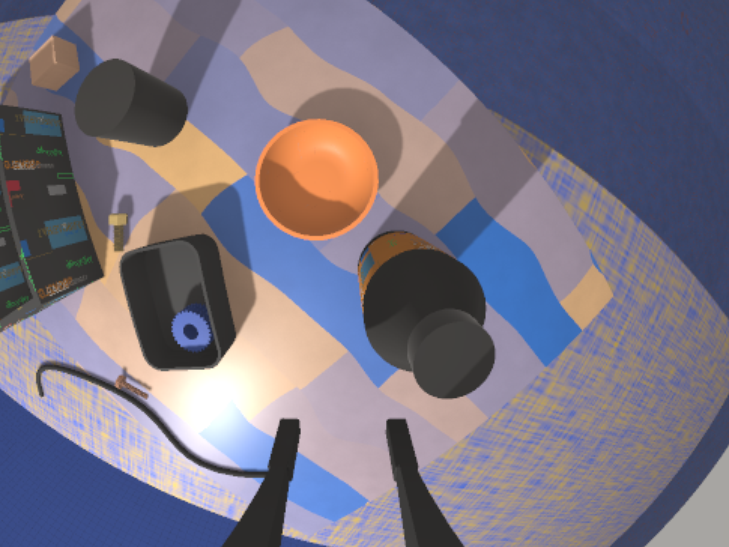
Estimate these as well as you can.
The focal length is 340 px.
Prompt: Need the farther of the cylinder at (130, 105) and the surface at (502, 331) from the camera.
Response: surface at (502, 331)

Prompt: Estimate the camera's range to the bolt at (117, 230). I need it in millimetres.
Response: 226

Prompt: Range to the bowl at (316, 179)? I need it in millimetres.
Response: 235

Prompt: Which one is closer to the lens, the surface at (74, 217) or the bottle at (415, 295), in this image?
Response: bottle at (415, 295)

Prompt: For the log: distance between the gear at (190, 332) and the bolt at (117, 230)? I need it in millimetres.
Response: 107

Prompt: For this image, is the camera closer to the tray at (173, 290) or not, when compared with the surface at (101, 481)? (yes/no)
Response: Yes

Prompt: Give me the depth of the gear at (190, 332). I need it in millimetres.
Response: 245

